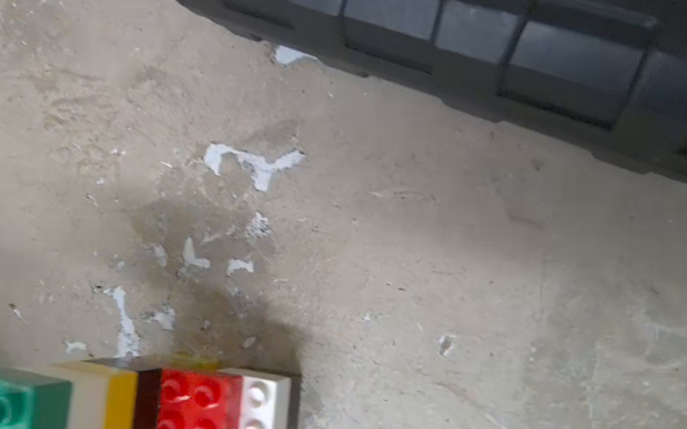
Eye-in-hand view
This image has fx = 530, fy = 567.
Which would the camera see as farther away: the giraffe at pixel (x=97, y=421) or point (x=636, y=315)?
point (x=636, y=315)

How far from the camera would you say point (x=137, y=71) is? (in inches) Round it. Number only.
13

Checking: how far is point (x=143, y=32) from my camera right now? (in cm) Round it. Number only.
33

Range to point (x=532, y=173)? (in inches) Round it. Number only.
10

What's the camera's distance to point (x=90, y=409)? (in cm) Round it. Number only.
18

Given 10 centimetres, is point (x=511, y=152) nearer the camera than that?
Nope

